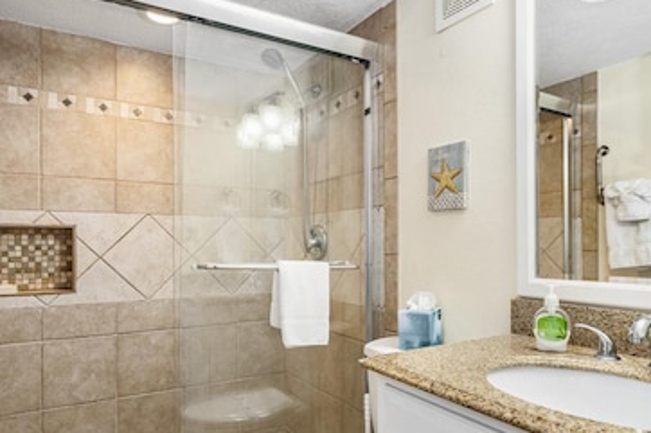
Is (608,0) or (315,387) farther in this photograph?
(315,387)

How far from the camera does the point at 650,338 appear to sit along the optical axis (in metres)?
0.98

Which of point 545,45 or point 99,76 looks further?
point 99,76

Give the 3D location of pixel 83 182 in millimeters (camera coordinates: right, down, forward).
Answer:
(-1149, -154, 2153)

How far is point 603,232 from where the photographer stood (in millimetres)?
1166

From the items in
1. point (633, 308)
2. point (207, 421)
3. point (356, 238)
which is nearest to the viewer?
point (633, 308)

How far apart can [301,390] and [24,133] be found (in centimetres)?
167

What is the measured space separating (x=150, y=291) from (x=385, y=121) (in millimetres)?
1417

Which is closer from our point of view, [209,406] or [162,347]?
[209,406]

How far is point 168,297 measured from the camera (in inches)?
90.6

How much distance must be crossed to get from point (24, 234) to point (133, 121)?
29.1 inches

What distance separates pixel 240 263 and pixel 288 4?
3.64ft

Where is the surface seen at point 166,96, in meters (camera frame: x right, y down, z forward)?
(-0.83, -0.61, 2.39)

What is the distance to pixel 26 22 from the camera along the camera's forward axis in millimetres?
2098

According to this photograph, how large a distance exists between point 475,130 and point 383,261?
647 mm

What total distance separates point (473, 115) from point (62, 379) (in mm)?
2087

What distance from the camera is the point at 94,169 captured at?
2181 millimetres

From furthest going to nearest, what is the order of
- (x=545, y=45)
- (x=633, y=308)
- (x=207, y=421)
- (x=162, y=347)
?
1. (x=162, y=347)
2. (x=207, y=421)
3. (x=545, y=45)
4. (x=633, y=308)

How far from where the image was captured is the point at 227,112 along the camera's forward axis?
1.64 m

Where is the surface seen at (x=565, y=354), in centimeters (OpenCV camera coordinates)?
(56, 33, 106)

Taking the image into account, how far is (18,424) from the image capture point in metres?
1.95

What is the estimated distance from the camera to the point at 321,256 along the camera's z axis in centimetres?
180

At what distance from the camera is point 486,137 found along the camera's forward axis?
1.45 meters
